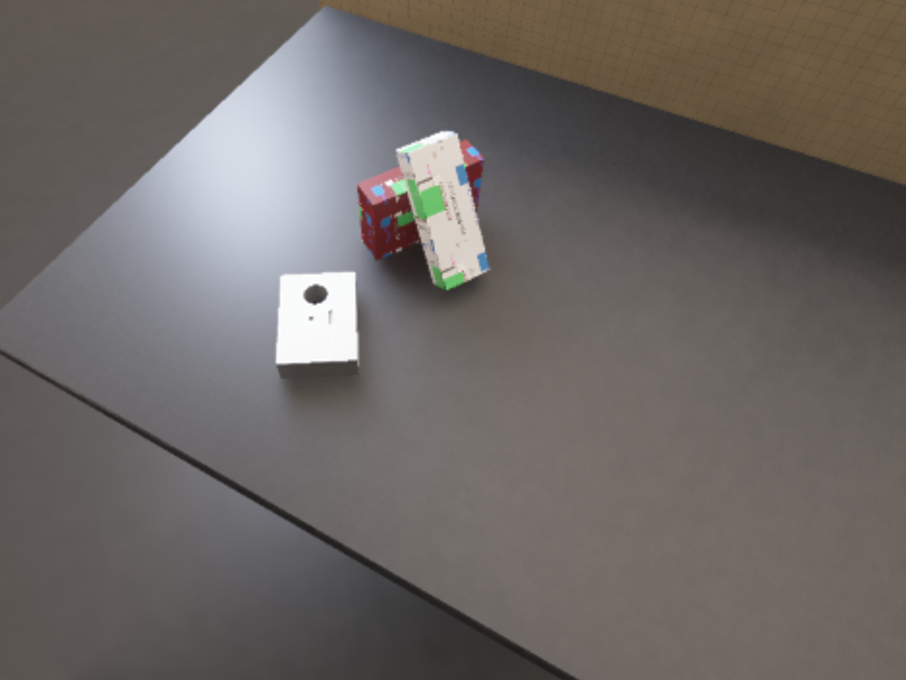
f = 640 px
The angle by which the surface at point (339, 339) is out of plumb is 90 degrees.
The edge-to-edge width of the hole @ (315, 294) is 2.7 centimeters.
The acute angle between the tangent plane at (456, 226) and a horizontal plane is 56 degrees.
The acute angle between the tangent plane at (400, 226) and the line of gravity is 0 degrees.
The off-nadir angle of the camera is 32 degrees.
